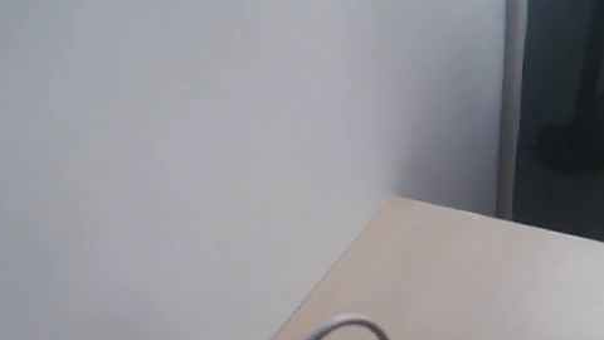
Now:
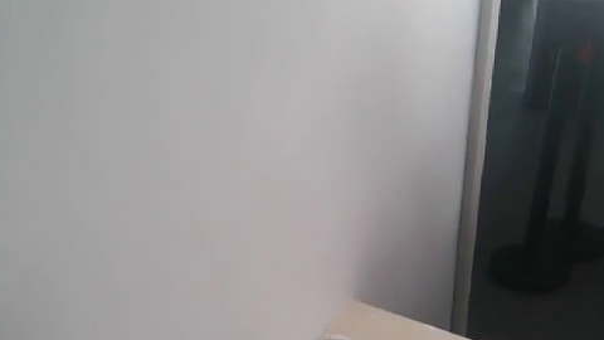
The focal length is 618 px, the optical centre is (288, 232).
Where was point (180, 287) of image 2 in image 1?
[216, 195]
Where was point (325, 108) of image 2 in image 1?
out of view
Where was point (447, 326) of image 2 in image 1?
[492, 209]
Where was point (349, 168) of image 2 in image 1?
[378, 56]
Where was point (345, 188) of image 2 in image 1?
[376, 78]
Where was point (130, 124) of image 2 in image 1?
[144, 31]
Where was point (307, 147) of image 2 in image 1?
[332, 38]
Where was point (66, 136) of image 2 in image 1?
[81, 51]
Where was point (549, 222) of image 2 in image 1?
[598, 94]
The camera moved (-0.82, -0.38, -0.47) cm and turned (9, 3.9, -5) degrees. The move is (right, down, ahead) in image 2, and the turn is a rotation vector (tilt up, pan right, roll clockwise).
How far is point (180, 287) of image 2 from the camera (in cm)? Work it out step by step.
Same point in image 1: (216, 195)
Lens distortion: small
Without the rotation = (216, 195) rotated by (-9, -3.9, 5) degrees = (172, 284)
Parallax in x = 172 - 180 = -8 px, too small to triangulate
Depth ≈ 72.9 cm
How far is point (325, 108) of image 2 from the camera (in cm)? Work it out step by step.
Same point in image 1: out of view, so can't triangulate
Depth ≈ 89.2 cm
